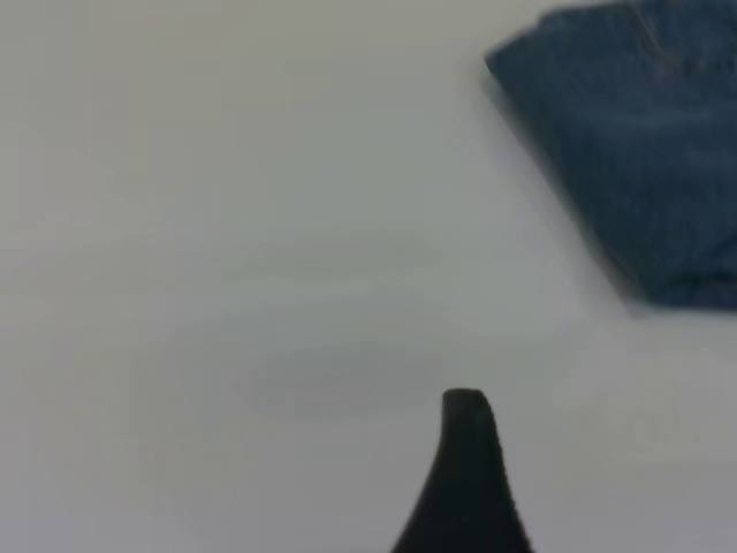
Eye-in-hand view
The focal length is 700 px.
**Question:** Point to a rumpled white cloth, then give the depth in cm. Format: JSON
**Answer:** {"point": null, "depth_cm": null}

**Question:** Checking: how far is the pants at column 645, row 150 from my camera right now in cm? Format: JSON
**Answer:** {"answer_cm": 46.3}

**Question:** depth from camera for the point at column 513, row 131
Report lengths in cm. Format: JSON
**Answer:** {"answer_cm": 51.4}

